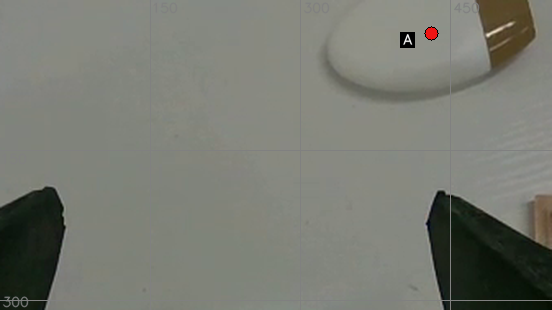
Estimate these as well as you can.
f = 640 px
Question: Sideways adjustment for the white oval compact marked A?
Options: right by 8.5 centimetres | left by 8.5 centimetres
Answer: right by 8.5 centimetres

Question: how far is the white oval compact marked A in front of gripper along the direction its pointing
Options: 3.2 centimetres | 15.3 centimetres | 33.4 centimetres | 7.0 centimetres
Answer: 15.3 centimetres

